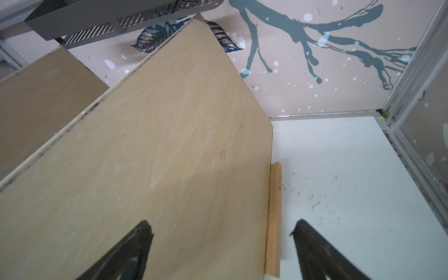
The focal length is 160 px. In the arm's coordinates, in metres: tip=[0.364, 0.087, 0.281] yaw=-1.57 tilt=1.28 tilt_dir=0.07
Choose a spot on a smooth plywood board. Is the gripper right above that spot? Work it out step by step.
Smooth plywood board: at (164, 158)
Going straight down, the gripper lands at: (252, 276)
Offset right in the picture ≈ -0.065 m
Offset up in the picture ≈ 0.069 m
Picture right, in the arm's axes = (cos(yaw), sin(yaw)) = (cos(-1.57), sin(-1.57)) = (0.001, -1.000)
Picture up, in the arm's axes = (-sin(yaw), cos(yaw)) = (1.000, 0.001)
Move = offset right × picture right + offset up × picture up = -0.065 × (0.001, -1.000) + 0.069 × (1.000, 0.001) = (0.069, 0.065) m
Target = tip + move = (0.364, 0.087) + (0.069, 0.065) = (0.433, 0.152) m
Distance to move = √(0.069² + 0.065²) = 0.095 m
Lined up (within 0.02 m)? 0.095 ≥ 0.02, so no
